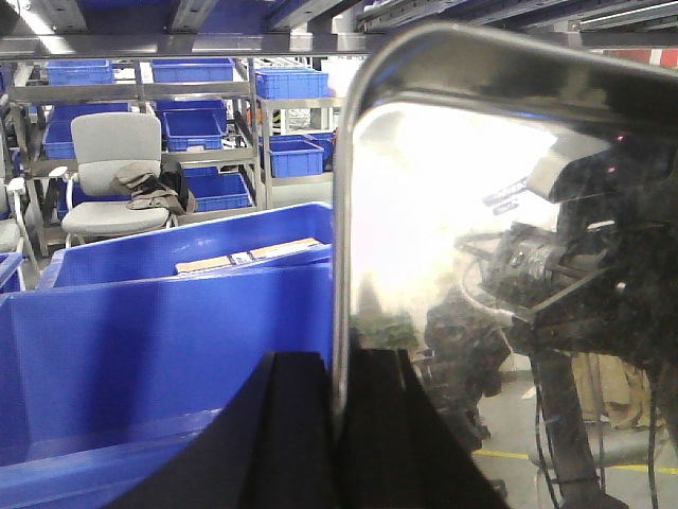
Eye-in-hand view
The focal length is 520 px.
depth reading for the big blue bin at [160, 339] (centimetres) = 58.3
range the spot at pixel [653, 271] to the big blue bin at [160, 339] (centimetres) = 50.4
camera depth of the spot at pixel [515, 150] (centimetres) = 16.9
the spot at pixel [86, 437]-the spot at pixel [458, 82] closer to camera = spot at pixel [458, 82]
depth gap the spot at pixel [119, 360] vs the spot at pixel [475, 291] (centimetres) = 40.8
dist the spot at pixel [515, 150] to the spot at pixel [458, 82] (centimetres) = 3.2
